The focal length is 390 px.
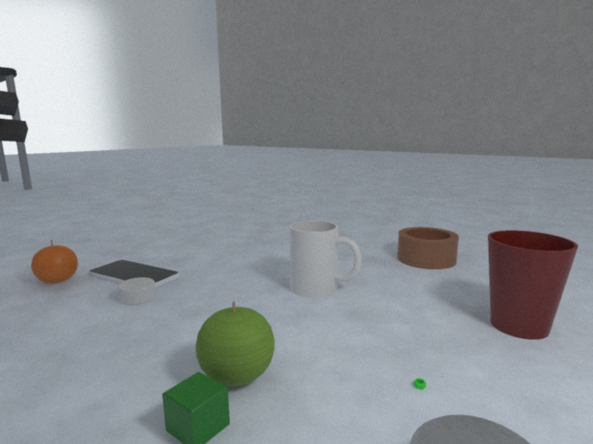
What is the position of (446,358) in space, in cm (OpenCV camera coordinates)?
(15.5, 14.1, 40.7)

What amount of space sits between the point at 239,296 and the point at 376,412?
0.279 m

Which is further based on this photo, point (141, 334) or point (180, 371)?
point (141, 334)

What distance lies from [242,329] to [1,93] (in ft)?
0.883

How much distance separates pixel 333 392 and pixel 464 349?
162 mm

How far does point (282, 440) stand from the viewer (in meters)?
0.302

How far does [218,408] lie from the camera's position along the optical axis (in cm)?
30.4

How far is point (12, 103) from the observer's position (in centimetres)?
30.7

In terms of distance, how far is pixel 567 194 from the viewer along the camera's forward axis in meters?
1.378

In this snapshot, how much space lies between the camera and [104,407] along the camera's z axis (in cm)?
33.9

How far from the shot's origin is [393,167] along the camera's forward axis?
2329mm

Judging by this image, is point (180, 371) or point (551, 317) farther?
point (551, 317)

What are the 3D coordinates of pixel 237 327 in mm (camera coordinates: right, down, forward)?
(-52, 93, 346)

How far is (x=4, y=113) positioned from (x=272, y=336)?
11.30 inches

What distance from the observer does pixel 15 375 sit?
38.4 cm

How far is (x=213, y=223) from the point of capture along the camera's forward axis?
997 mm

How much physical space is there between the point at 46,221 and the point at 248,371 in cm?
92.5

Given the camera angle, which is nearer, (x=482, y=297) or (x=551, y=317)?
(x=551, y=317)

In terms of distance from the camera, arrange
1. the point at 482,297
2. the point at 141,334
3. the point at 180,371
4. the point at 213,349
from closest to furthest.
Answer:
the point at 213,349 → the point at 180,371 → the point at 141,334 → the point at 482,297

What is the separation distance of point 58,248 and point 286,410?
18.22 inches

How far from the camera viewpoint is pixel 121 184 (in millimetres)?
1701

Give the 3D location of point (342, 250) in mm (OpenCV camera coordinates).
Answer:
(90, 55, 767)

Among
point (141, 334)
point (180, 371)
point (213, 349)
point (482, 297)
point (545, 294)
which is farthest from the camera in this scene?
point (482, 297)
